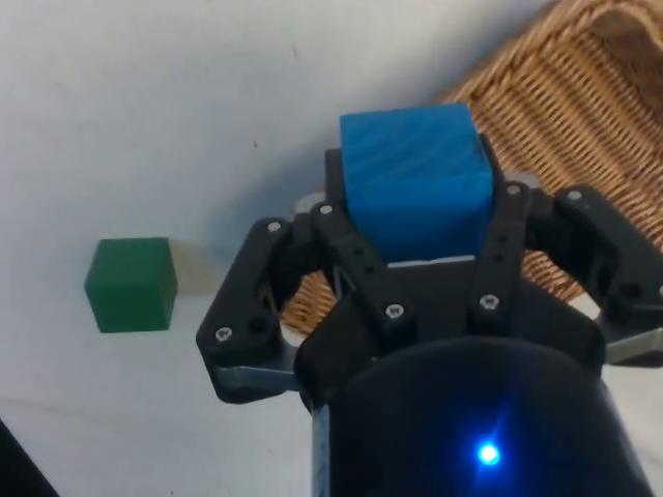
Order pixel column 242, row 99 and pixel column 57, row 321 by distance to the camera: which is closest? Out of pixel column 242, row 99 and pixel column 57, row 321, closest to the camera is pixel column 242, row 99.
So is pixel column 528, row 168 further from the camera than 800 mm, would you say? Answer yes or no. No
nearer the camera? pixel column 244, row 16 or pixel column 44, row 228 Comparing how far pixel column 244, row 16 and pixel column 44, row 228 are from the camera, the nearer is pixel column 244, row 16.
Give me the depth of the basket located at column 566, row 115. As far as I can tell, the basket located at column 566, row 115 is 408 mm from the camera.
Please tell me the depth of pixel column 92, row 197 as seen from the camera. Measured from the camera, pixel column 92, row 197 is 443 mm away.
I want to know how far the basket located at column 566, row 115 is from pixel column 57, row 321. A straight line from the basket located at column 566, row 115 to pixel column 57, row 321 would be 417 mm long.
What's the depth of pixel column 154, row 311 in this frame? Relative to the camera, pixel column 154, row 311 sits at a depth of 448 mm.
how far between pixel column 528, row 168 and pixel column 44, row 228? The 3D distance between pixel column 528, row 168 and pixel column 44, row 228 comes to 345 mm.
